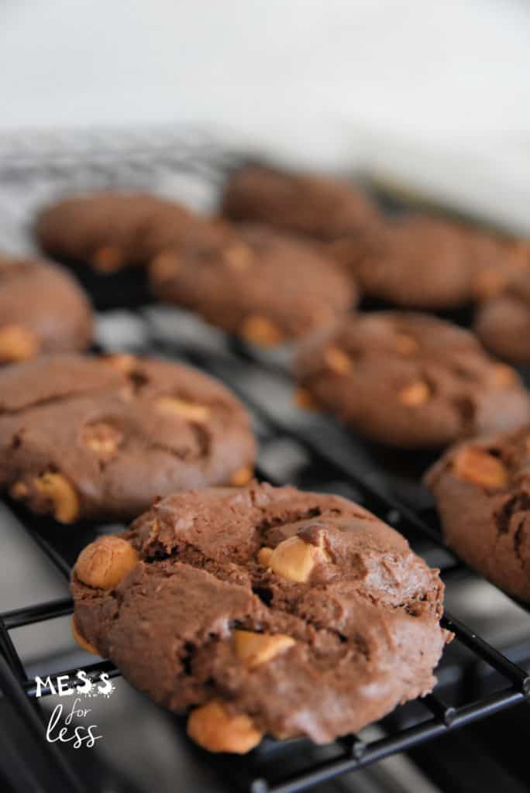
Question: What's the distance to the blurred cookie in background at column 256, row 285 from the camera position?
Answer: 42.0 centimeters

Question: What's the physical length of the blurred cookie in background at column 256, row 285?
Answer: 6.2 centimeters

